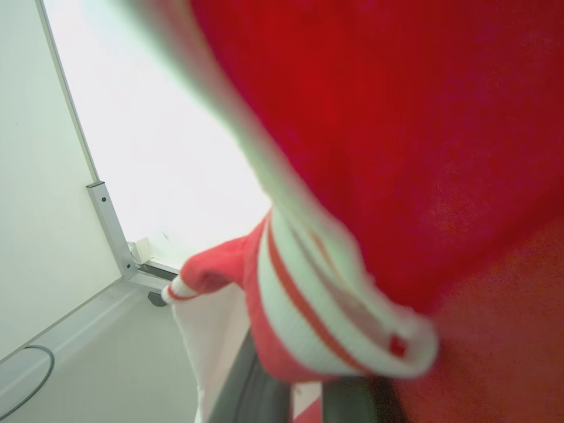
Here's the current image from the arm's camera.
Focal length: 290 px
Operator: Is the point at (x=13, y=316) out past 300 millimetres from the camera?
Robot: Yes
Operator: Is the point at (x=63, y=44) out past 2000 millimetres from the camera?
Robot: No
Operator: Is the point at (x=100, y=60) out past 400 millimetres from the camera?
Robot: Yes
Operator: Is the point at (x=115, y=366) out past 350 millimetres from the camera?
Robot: Yes
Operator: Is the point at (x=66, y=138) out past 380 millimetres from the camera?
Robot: Yes
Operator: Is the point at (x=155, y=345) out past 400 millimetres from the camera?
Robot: Yes
